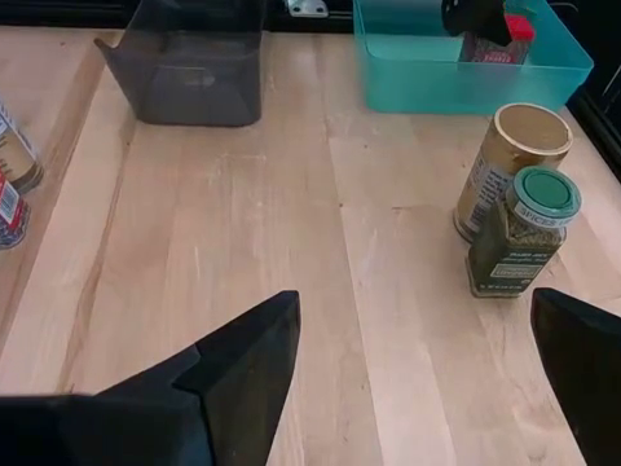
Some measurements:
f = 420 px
<question>Not the length, the width: how wide is the green lid at column 547, row 206?</question>
<answer>It measures about 0.043 m.</answer>
<question>Grasp planning: width of the green-lidded spice jar at column 522, row 237?</question>
<answer>I'd put it at 0.051 m.</answer>
<question>how far the green-lidded spice jar at column 522, row 237 from the green lid at column 547, row 206</question>
<answer>Estimated: 0.027 m.</answer>
<question>The teal tray at column 418, row 82 to the grey bin at column 183, row 62, how far?</question>
<answer>Close to 0.226 m.</answer>
